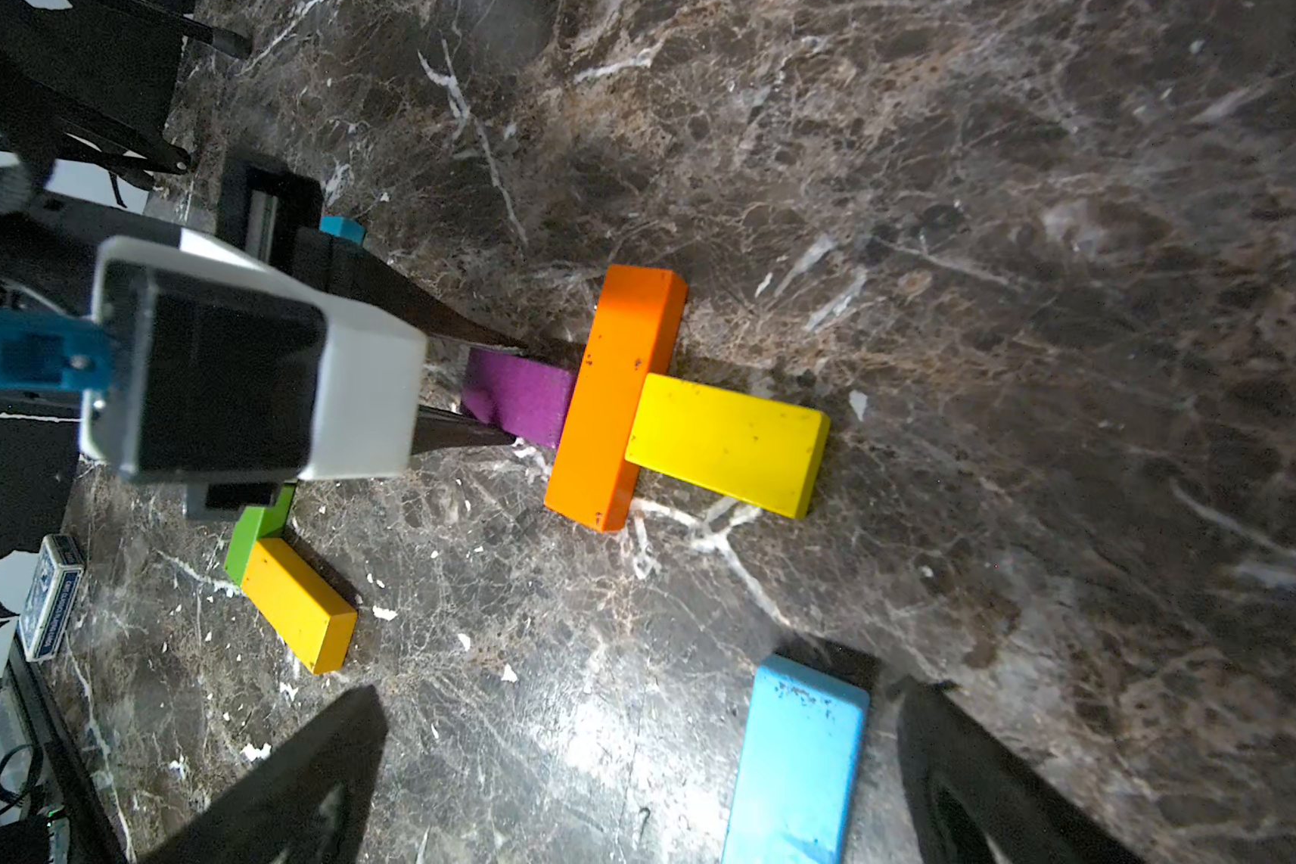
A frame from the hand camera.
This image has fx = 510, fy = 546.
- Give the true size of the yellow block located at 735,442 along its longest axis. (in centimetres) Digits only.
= 6.1
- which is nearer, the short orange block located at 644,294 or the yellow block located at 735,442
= yellow block
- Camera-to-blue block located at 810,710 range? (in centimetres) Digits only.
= 13.6
